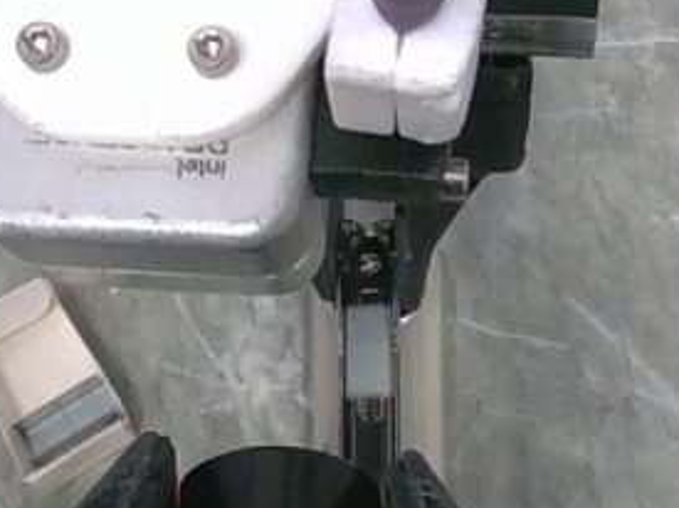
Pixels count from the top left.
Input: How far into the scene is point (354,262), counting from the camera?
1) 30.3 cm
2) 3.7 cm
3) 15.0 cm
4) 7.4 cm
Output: 3
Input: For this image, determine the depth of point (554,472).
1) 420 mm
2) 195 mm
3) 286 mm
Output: 3
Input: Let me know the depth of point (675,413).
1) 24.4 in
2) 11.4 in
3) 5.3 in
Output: 2
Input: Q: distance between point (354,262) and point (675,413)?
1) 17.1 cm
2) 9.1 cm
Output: 1
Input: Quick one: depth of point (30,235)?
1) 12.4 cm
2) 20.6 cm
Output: 1
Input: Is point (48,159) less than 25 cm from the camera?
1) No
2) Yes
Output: 2
